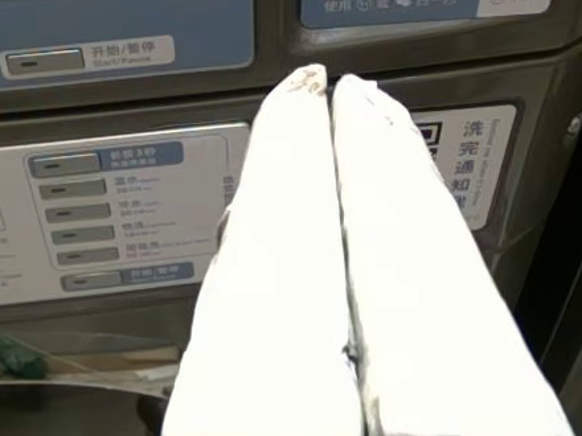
the spot at (228,93) depth = 14.0 inches.
viewer distance to the spot at (525,119) = 16.0 inches.
the spot at (1,393) behind the spot at (77,229) (depth) = 5.4 inches.
